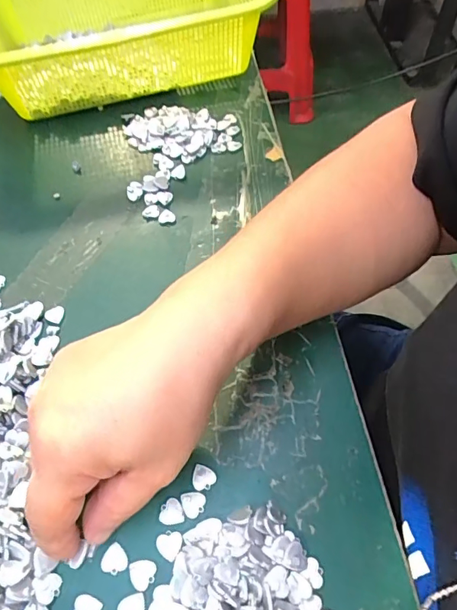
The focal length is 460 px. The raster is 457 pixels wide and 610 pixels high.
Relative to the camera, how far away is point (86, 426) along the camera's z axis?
0.569 feet

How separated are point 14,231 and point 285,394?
0.233 meters

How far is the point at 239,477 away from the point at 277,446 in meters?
0.026

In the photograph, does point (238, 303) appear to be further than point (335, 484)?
No

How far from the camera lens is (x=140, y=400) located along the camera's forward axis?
0.181m

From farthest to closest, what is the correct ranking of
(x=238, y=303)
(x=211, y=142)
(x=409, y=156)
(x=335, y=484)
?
1. (x=211, y=142)
2. (x=409, y=156)
3. (x=335, y=484)
4. (x=238, y=303)

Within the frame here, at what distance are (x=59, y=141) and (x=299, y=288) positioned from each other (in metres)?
0.280

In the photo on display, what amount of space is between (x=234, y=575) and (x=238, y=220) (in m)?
0.225

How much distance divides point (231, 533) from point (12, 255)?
0.238 metres

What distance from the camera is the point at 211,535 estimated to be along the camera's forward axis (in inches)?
8.67

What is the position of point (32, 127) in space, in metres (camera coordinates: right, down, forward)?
(-0.173, -0.157, 0.405)

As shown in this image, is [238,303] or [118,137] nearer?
[238,303]

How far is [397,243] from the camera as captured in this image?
0.255 m

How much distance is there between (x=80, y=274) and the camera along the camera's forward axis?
0.315 m

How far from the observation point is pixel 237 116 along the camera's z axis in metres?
0.405

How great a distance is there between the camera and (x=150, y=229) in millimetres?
337

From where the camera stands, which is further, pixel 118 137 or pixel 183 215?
pixel 118 137

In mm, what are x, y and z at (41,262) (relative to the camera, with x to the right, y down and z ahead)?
(-133, -30, 324)

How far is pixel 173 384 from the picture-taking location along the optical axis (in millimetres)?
186

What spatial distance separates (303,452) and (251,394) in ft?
0.136

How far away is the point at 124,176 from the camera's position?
0.369 m

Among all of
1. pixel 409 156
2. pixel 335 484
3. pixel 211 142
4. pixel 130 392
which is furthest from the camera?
pixel 211 142

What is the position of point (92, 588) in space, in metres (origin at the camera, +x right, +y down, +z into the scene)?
(-0.063, 0.130, 0.213)
